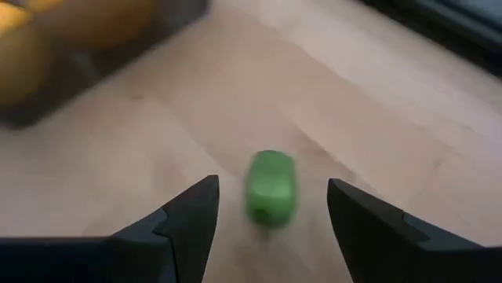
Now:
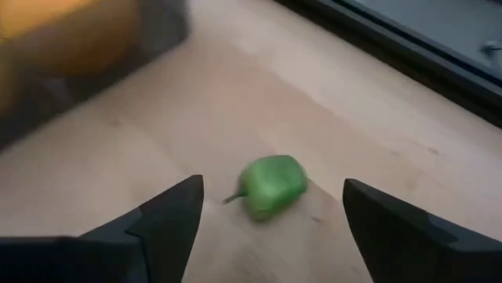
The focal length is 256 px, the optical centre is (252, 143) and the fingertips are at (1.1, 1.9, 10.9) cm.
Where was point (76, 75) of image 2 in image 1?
[101, 48]
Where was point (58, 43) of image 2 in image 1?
[82, 16]
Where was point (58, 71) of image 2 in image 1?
[84, 45]
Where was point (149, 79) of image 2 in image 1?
[171, 53]
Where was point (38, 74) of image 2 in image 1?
[66, 48]
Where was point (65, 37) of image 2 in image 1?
[89, 9]
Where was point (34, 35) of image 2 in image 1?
[60, 8]
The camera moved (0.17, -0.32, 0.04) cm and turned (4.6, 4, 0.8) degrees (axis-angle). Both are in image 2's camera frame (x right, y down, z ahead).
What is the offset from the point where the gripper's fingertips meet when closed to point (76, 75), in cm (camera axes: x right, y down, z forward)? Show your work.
In image 1: (101, 48)
Lens distortion: small
Without the rotation = (101, 48) rotated by (-4.6, -4, -0.8) degrees = (79, 69)
Shift in y = 69 - 75 = -6 px, too small to triangulate
Depth by eye ≈ 16.3 cm
Right of the camera = (x - centre x) × depth / focal length = (76 - 252) × 16.3 / 256 = -11.2 cm
Down from the camera = (y - centre y) × depth / focal length = (75 - 143) × 16.3 / 256 = -4.3 cm
Offset = (right, down, depth) - fingertips = (-11.2, -4.3, 16.3) - (1.1, 1.9, 10.9) = (-12.3, -6.2, 5.4) cm
Between the fingers? no
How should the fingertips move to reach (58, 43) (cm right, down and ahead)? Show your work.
In image 1: (82, 16)
Lens distortion: small
Without the rotation = (82, 16) rotated by (-4.6, -4, -0.8) degrees = (60, 38)
Shift in y = 38 - 43 = -5 px, too small to triangulate
Depth by eye ≈ 14.2 cm
Right of the camera = (x - centre x) × depth / focal length = (58 - 252) × 14.2 / 256 = -10.8 cm
Down from the camera = (y - centre y) × depth / focal length = (43 - 143) × 14.2 / 256 = -5.5 cm
Offset = (right, down, depth) - fingertips = (-10.8, -5.5, 14.2) - (1.1, 1.9, 10.9) = (-11.9, -7.4, 3.3) cm
Between the fingers? no
